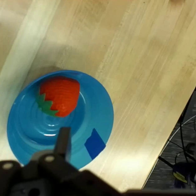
the red toy strawberry near (x=64, y=93) breadth (metres) = 0.04
3D distance between the blue bowl near (x=95, y=102) and the red toy strawberry near (x=64, y=93) (metres) = 0.06
estimated depth of the red toy strawberry near (x=64, y=93) (metres) = 0.24
